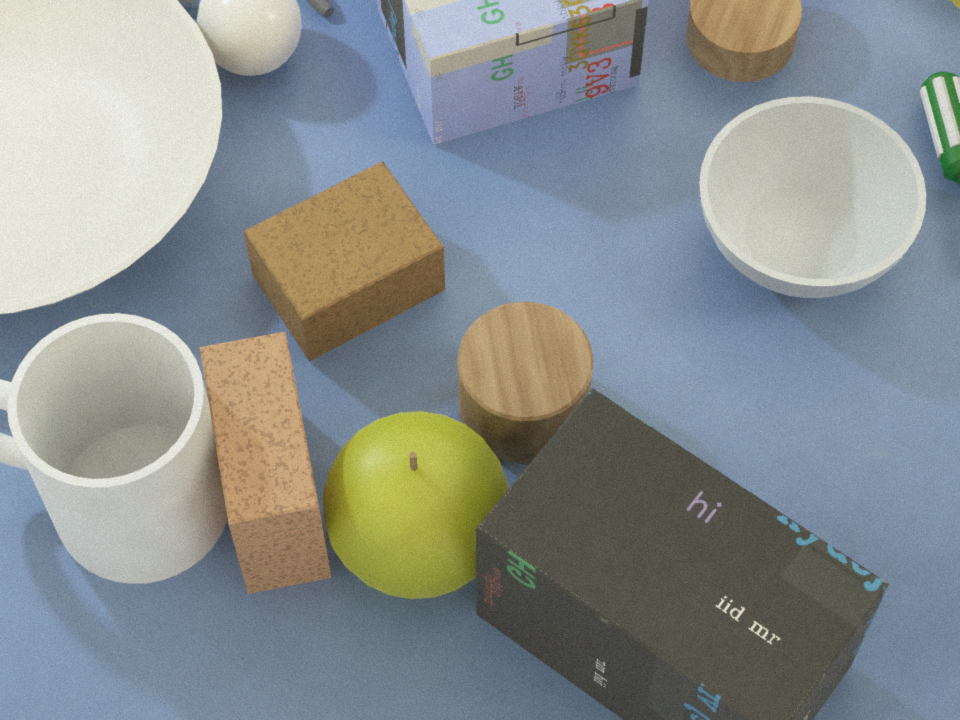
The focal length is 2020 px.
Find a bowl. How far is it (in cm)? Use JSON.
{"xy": [811, 196], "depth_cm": 81.3}
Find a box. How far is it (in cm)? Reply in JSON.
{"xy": [666, 580], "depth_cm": 65.4}
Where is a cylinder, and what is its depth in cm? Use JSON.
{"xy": [522, 376], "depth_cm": 73.6}
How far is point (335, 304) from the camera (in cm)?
75.7
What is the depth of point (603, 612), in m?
0.648
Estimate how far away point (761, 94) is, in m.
0.841
